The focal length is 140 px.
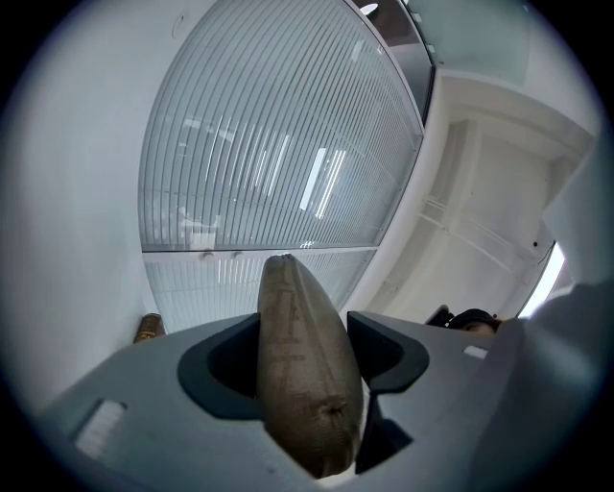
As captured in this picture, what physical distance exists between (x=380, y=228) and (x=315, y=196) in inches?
33.35

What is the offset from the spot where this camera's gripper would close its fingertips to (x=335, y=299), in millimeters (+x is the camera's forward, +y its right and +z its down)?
(1200, 256, 479)

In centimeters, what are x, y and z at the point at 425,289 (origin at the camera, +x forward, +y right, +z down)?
(169.6, 170.0, 67.0)

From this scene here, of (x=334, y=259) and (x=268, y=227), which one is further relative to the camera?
(x=334, y=259)

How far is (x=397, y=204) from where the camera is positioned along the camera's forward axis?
107.8 cm

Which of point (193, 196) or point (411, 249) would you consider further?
point (411, 249)

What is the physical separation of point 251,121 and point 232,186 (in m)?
0.186

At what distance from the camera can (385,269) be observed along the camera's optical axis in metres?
1.823

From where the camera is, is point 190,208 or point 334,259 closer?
point 190,208

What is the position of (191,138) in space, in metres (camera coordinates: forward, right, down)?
(0.240, -0.272, -0.245)

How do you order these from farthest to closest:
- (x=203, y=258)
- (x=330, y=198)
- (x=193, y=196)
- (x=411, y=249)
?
(x=411, y=249) > (x=330, y=198) > (x=203, y=258) > (x=193, y=196)

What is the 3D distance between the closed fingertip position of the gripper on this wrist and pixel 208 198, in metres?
0.397

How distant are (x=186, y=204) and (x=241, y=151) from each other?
7.90 inches

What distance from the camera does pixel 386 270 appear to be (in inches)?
75.16

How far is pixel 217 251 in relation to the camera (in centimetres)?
40.0

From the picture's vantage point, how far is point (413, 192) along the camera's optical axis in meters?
1.151

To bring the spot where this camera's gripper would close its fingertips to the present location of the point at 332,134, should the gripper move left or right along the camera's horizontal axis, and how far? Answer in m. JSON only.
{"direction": "right", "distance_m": 0.085}

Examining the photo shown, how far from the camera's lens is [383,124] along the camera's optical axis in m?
0.575

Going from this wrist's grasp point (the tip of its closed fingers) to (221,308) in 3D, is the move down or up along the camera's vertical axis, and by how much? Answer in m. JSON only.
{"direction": "down", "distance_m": 0.225}

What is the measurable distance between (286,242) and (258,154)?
342 mm

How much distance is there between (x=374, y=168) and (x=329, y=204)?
37.5cm

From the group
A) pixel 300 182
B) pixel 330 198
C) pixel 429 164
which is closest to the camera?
pixel 300 182

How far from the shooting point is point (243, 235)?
0.456 m

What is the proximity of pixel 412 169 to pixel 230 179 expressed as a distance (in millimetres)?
1310

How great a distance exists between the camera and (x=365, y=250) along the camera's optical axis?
1.102 metres

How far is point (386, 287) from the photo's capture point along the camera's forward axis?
7.064 feet

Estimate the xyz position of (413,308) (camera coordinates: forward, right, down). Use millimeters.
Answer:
(1813, 1610, 1003)
